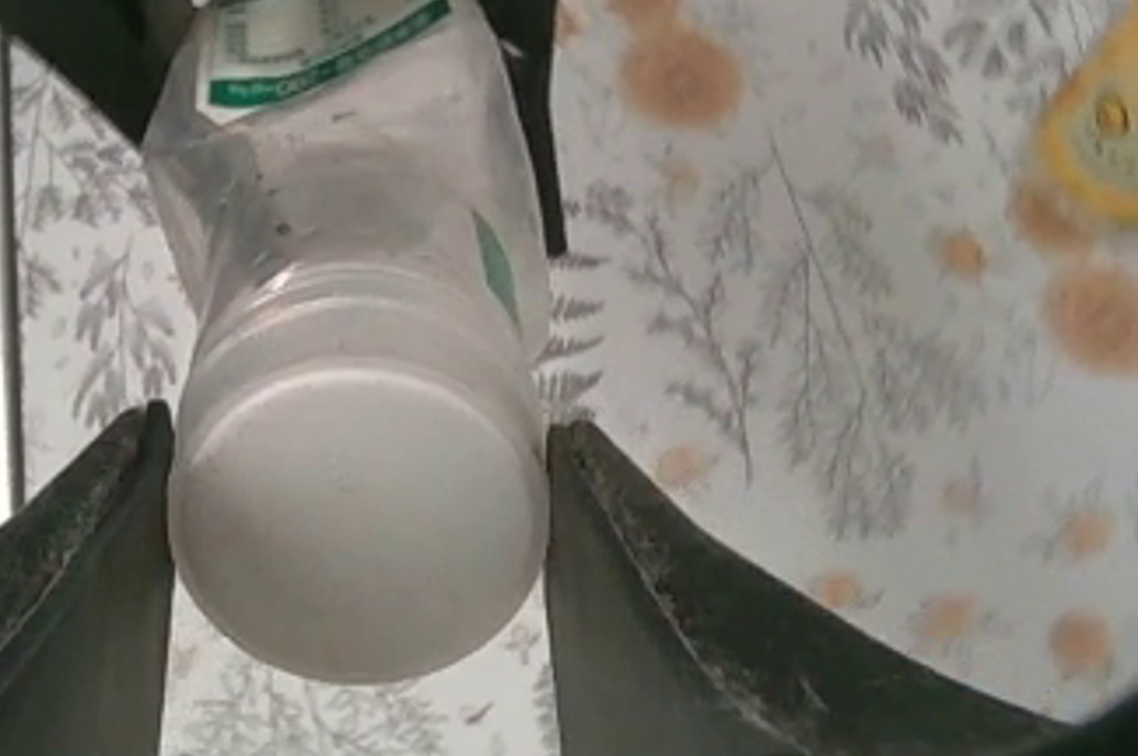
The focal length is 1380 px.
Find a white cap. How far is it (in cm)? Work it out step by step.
Location: (355, 467)
Edges: (358, 271), (358, 680)
Span in the image = 680 − 271 = 409 px
True span ≈ 4.3 cm
Depth = focal length × true span / span in the image = 1380 × 4.3 / 409 = 14.5 cm
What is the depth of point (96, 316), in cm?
48.9
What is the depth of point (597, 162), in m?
0.512
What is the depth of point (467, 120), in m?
0.194
